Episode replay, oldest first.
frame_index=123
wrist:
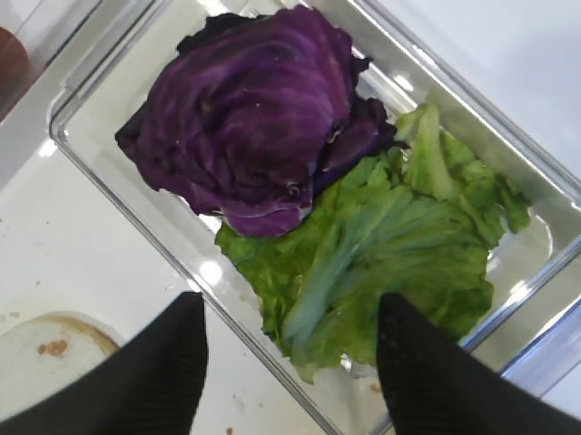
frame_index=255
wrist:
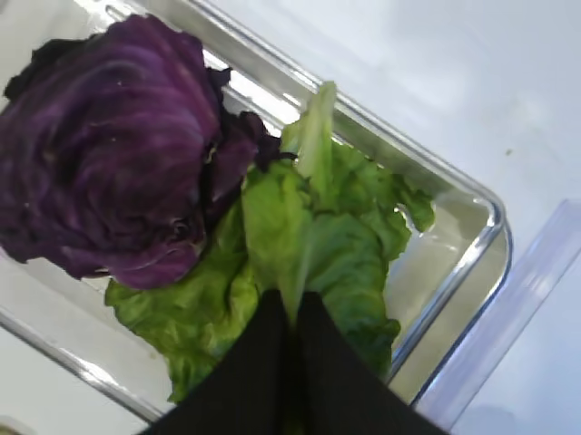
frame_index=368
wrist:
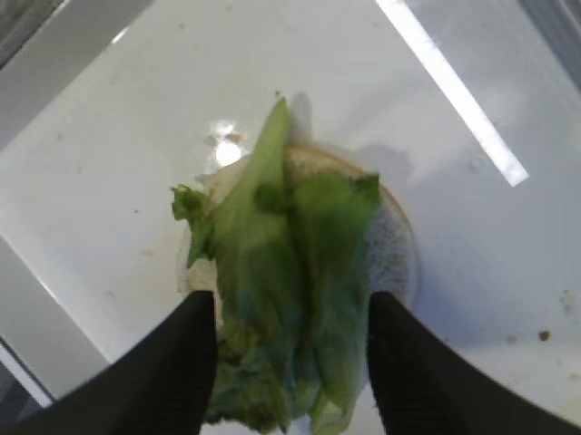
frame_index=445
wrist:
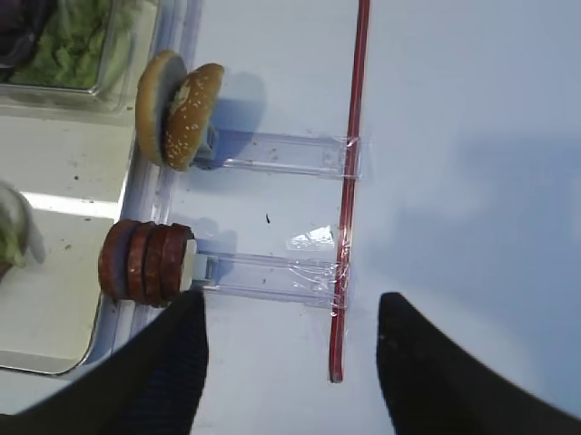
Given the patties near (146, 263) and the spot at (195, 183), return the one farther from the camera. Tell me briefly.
My answer is the spot at (195, 183).
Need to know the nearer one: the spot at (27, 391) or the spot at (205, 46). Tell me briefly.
I'd say the spot at (27, 391).
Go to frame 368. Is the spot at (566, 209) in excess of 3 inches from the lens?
Yes
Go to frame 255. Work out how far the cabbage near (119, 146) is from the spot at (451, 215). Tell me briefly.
That's roughly 5.5 inches.
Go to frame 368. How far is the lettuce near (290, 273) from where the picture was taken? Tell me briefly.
Estimated at 5.1 inches.
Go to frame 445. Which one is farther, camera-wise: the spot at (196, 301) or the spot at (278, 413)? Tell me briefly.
Looks like the spot at (278, 413).
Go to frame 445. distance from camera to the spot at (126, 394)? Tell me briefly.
It's 2.8 inches away.
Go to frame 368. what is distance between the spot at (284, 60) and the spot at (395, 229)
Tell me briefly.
Estimated: 2.8 inches.
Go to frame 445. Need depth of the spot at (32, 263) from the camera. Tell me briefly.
Approximately 15.4 inches.
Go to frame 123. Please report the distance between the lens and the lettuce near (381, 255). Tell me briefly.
Its depth is about 7.6 inches.
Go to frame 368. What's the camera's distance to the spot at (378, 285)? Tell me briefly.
Around 6.2 inches.
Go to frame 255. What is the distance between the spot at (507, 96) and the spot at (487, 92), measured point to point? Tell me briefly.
Estimated: 0.4 inches.
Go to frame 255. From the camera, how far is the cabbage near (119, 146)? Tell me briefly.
Somewhere near 6.5 inches.
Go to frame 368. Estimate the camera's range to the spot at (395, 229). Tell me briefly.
That's 6.0 inches.
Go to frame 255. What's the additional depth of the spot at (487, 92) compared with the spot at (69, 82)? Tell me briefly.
1.4 inches behind.
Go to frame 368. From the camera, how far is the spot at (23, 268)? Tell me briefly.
7.6 inches from the camera.
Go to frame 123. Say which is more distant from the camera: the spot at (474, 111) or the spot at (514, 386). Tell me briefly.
Farther: the spot at (474, 111)
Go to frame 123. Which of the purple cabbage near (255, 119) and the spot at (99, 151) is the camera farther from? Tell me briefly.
It's the spot at (99, 151).
